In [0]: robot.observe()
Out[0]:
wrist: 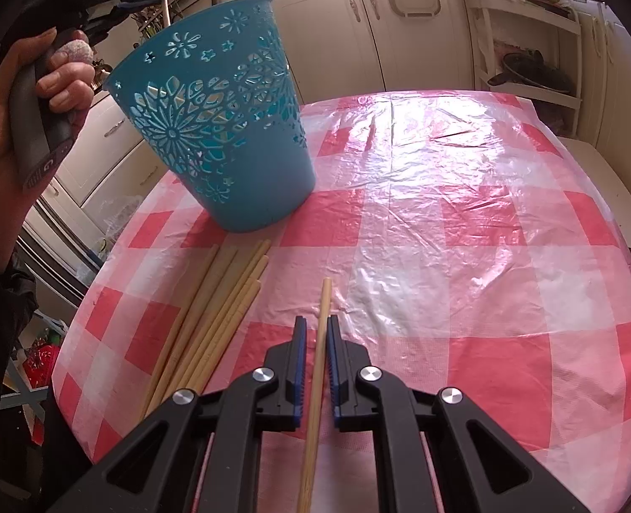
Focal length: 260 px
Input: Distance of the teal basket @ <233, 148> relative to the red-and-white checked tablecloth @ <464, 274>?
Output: It comes to 15.1 cm.
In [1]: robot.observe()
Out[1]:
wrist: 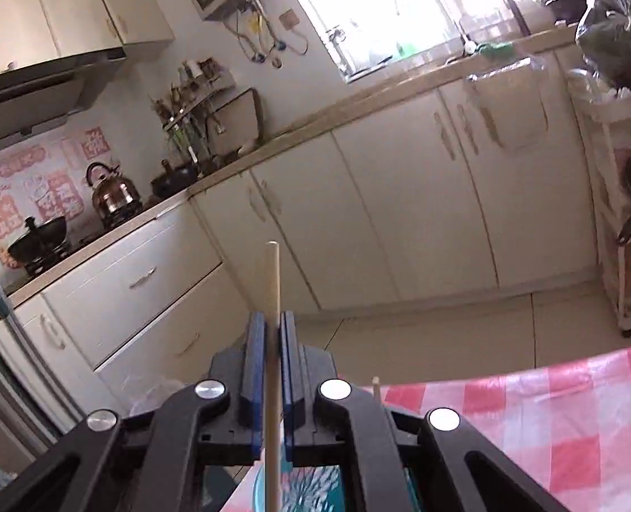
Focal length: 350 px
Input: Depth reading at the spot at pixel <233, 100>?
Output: It's 169.0 cm away.
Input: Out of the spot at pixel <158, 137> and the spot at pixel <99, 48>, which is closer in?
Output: The spot at pixel <99, 48> is nearer.
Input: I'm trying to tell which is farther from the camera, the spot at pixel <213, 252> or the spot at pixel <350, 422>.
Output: I think the spot at pixel <213, 252>.
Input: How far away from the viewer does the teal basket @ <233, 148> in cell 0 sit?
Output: Estimated at 14.1 cm.
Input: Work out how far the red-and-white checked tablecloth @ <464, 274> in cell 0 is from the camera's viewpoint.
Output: Roughly 12.2 cm.
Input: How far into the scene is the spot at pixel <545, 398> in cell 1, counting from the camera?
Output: It's 30.7 cm away.
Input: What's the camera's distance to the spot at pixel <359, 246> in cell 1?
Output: 123.0 cm.
